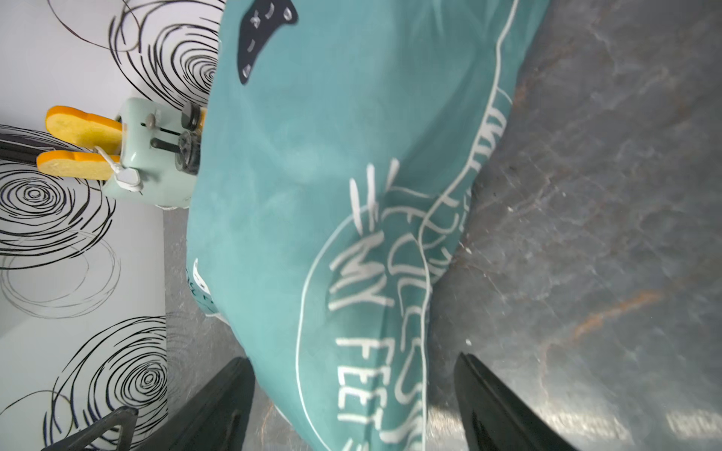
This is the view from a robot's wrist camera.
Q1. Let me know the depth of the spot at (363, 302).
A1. 15.2 cm

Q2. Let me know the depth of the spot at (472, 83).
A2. 14.8 cm

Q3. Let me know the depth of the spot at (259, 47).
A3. 18.2 cm

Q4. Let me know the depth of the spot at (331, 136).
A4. 13.4 cm

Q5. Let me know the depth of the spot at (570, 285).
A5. 19.3 cm

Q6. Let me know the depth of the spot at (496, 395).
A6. 7.3 cm

